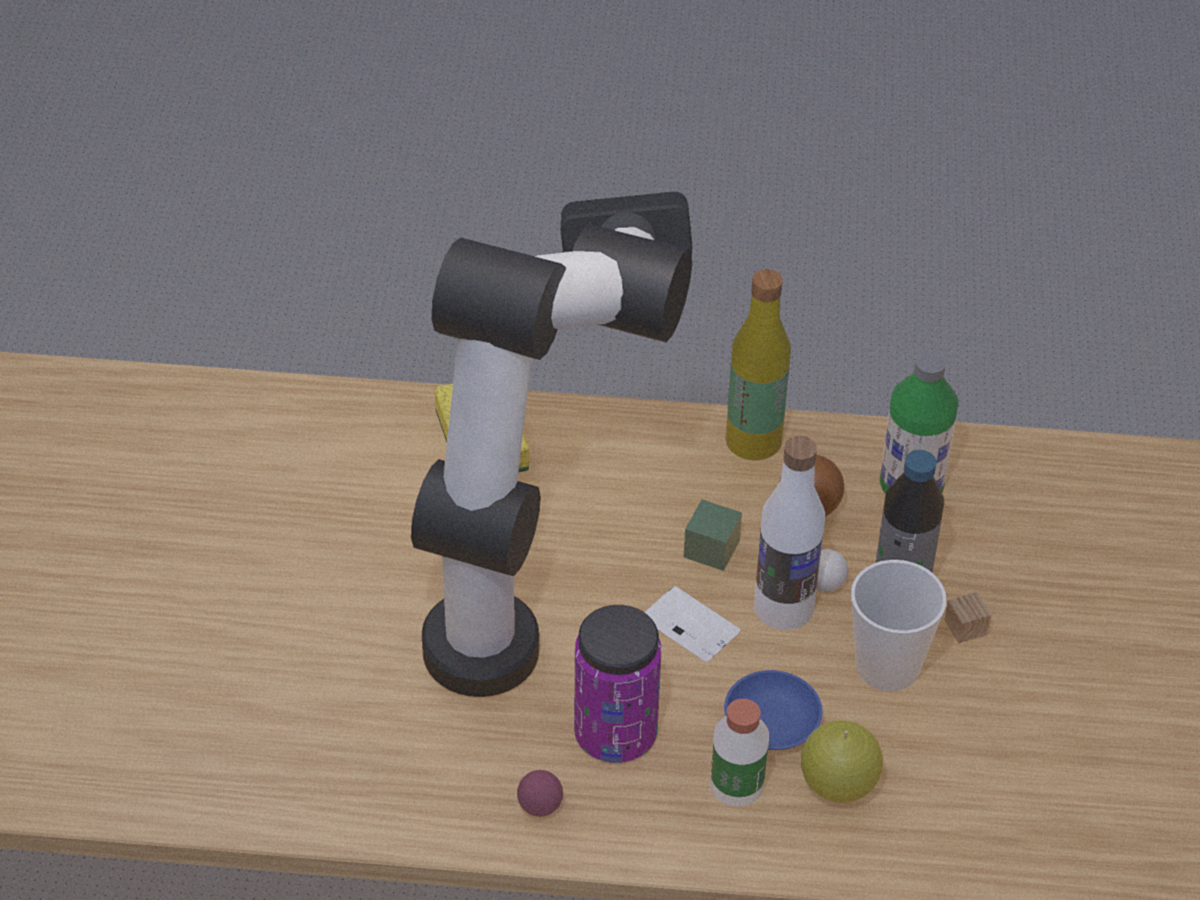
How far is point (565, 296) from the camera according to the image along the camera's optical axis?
2162 millimetres

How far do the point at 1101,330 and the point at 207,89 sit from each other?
4.816 ft

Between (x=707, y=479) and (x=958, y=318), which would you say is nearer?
(x=707, y=479)

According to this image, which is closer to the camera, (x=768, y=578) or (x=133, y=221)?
(x=768, y=578)

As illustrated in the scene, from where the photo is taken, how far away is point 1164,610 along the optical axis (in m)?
2.470

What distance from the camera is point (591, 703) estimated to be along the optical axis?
7.457ft

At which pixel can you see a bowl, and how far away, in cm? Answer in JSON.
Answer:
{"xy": [780, 705], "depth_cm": 237.8}

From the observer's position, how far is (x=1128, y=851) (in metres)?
2.274

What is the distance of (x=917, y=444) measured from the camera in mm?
2494

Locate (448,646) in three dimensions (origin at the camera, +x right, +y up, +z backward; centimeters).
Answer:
(-14.5, -18.9, -238.2)

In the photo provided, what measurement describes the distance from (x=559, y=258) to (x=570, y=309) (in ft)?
0.154

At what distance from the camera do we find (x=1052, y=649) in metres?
2.434

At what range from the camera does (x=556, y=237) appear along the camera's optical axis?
376.1cm

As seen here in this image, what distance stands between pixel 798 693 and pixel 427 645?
0.359m

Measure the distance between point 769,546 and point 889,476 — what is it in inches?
9.19

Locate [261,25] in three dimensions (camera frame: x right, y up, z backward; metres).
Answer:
(-0.560, 0.702, -4.108)

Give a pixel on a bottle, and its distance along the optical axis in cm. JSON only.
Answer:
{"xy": [759, 374], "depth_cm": 250.9}

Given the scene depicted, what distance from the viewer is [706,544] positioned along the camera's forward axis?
2.480 metres
